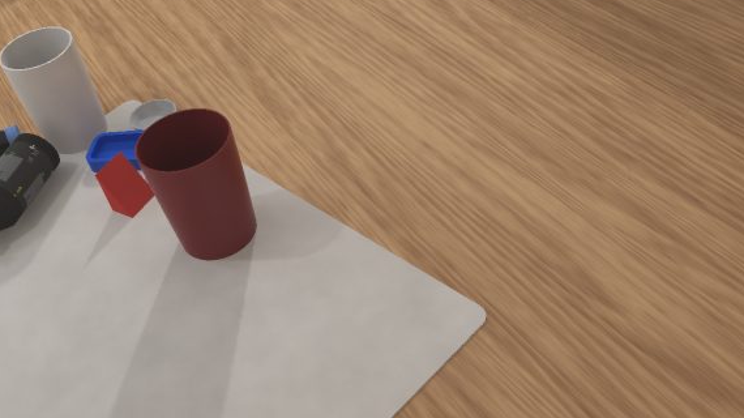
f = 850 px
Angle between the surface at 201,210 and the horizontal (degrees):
87
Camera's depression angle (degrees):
44
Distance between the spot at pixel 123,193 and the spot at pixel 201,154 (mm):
115
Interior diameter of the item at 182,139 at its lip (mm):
90
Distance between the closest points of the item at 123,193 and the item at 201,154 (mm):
65
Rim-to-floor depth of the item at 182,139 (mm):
123
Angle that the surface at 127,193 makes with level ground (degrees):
61
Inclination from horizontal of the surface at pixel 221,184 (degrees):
88
